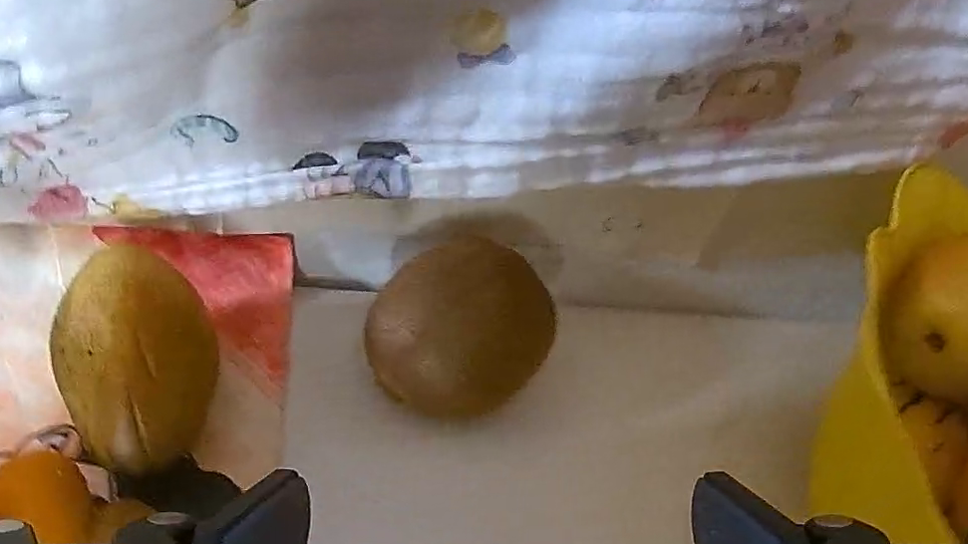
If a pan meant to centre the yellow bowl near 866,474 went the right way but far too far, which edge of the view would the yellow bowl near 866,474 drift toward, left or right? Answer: left
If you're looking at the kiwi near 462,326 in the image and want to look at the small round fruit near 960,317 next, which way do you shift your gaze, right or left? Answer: right
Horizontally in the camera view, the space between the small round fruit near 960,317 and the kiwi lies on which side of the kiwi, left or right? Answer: right
